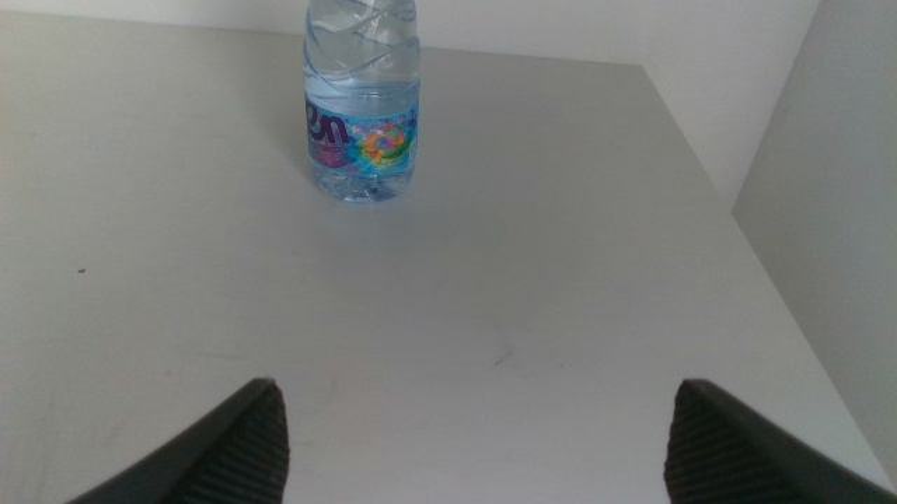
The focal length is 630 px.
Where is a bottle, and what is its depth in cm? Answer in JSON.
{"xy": [362, 44], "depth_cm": 32.4}
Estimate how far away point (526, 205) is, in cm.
40.0
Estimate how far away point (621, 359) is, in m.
0.299
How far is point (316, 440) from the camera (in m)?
0.247
